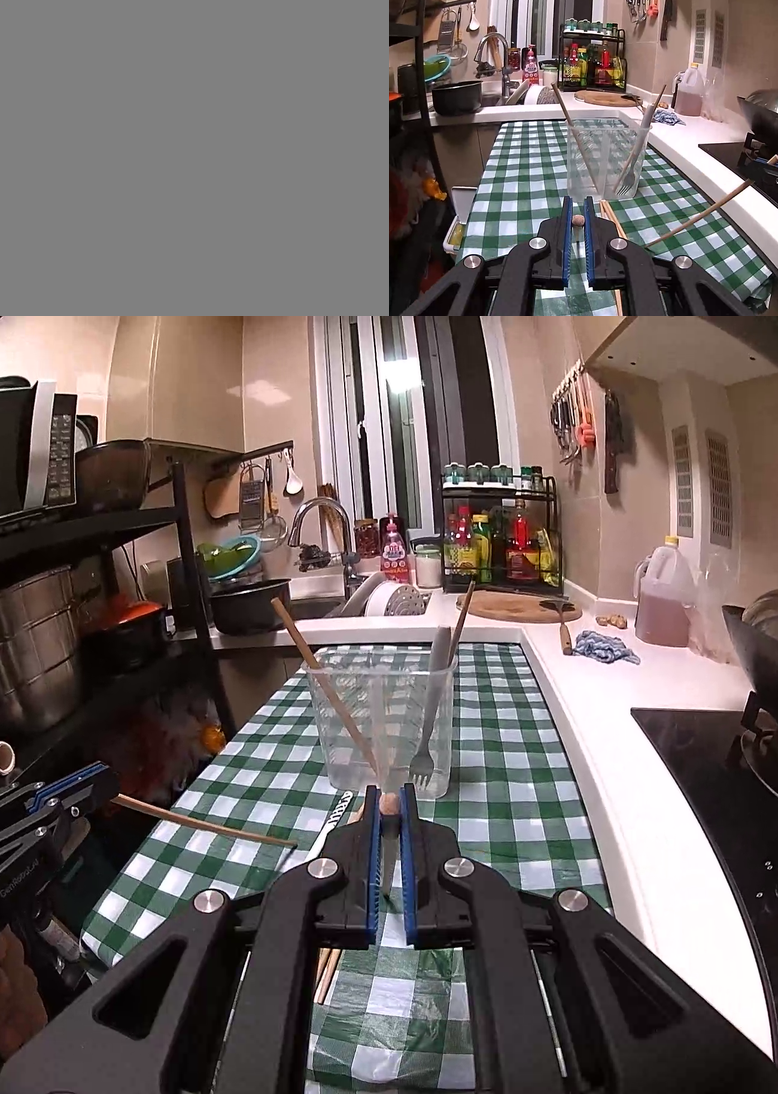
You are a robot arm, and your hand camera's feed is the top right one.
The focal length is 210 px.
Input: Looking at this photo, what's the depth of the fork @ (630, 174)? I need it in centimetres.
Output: ~39.8 cm
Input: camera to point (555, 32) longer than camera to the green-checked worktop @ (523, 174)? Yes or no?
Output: yes
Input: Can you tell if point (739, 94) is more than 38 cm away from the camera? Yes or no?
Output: yes
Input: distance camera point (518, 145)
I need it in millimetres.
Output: ~617 mm
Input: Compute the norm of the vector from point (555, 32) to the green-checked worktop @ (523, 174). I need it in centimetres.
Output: ~115.5 cm
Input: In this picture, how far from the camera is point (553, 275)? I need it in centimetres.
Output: ~6.6 cm
